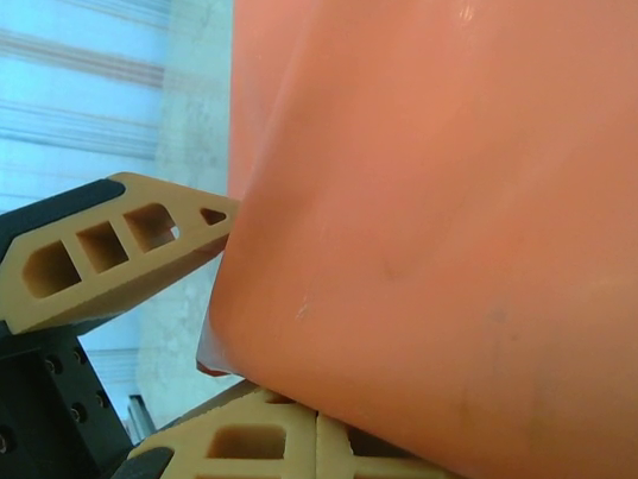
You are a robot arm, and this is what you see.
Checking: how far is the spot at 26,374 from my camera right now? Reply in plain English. Relative to the camera, the spot at 26,374 sits at a depth of 125 mm.
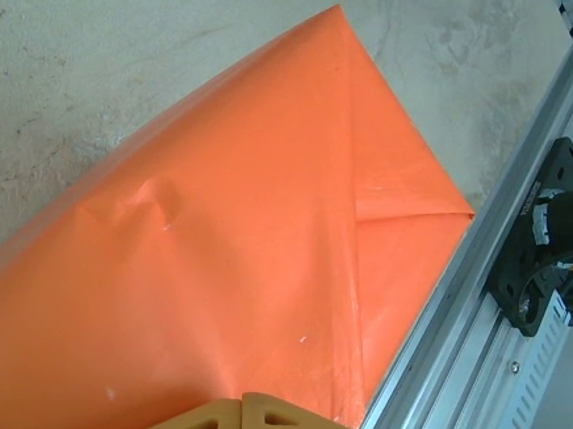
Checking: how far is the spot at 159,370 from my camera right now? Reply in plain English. Relative to the camera, the spot at 159,370 sits at a depth of 81 mm.
